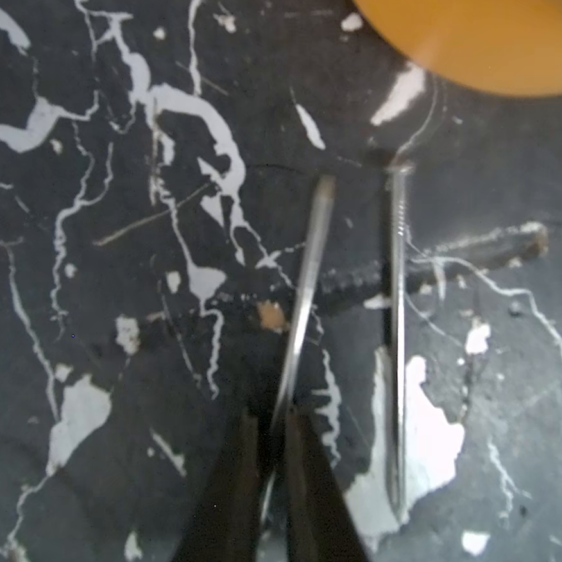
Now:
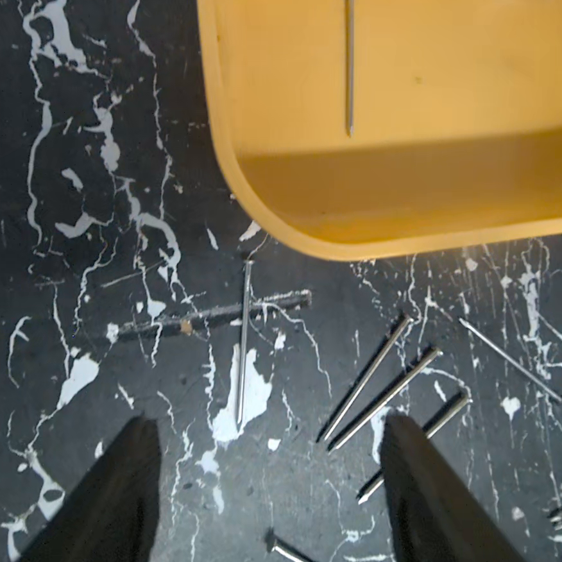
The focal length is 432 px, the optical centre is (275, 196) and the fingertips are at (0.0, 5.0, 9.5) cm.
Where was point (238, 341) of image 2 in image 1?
[385, 341]
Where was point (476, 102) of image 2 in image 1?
out of view
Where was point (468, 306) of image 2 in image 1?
out of view
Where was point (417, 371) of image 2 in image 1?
out of view
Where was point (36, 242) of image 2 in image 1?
out of view
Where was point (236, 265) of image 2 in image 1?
[369, 181]
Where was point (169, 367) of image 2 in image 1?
[247, 394]
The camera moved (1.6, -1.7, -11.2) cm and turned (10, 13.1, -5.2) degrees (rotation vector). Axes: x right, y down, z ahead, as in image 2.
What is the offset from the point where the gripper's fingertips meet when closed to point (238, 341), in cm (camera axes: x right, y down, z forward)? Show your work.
In image 1: (385, 341)
Lens distortion: small
With the camera's turn undone = (385, 341) rotated by (-10, -13.1, 5.2) degrees = (271, 431)
Shift in y = 431 − 341 = 90 px
Pixels from centre = 431 − 196 = 235 px
Depth = (focal length × move down − pixels from centre × move ahead) / shift = (432 × (-1.7) − 235 × (-11.2)) / 90 = (-734.4 − (-2632)) / 90 = 1897.6 / 90 = 21.1 cm
Right of the camera ≈ -1.8 cm
Down from the camera ≈ 6.6 cm
From the fingertips = (right, down, depth) − fingertips = (-1.8, 6.6, 21.1) − (0.0, 5.0, 9.5) = (-1.8, 1.6, 11.6) cm
Between the fingers? no
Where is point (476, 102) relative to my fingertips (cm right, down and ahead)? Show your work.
In image 1: out of view, so can't triangulate
Estimated depth ≈ 23.8 cm
Right of the camera ≈ 11.1 cm
Down from the camera ≈ -4.8 cm
From the fingertips = (right, down, depth) − fingertips = (11.1, -4.8, 23.8) − (0.0, 5.0, 9.5) = (11.1, -9.8, 14.3) cm
Between the fingers? no
